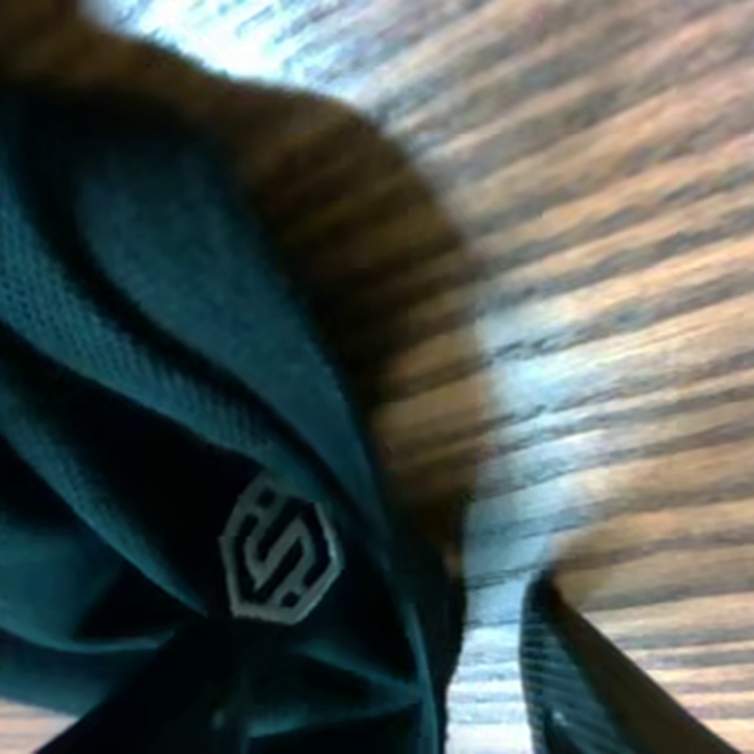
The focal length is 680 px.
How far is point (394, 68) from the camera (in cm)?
5.4
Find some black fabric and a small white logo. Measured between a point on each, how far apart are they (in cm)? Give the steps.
Black fabric: pixel (34, 365), depth: about 7.3 cm
Small white logo: pixel (279, 545), depth: about 8.3 cm
Offset across the image: about 3.3 cm
Depth offset = 8.3 - 7.3 = 1.0 cm
Straight-line distance = sqrt(offset across the image^2 + depth offset^2) = sqrt(3.3^2 + 1.0^2) = 3.4 cm
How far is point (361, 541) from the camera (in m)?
0.080
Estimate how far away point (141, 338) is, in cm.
6.7
